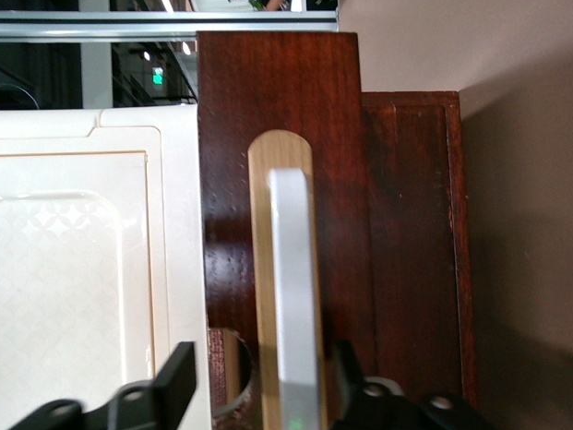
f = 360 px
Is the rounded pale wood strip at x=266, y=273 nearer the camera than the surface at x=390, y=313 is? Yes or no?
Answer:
Yes
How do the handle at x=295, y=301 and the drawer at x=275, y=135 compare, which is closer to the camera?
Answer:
The handle is nearer.
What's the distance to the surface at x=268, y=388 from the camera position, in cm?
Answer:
About 15.7 centimetres from the camera.
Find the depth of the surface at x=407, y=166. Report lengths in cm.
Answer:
About 27.3 centimetres from the camera.
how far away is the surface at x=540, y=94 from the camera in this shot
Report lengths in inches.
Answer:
Its depth is about 7.7 inches.
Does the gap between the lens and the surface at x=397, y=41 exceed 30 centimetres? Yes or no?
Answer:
Yes
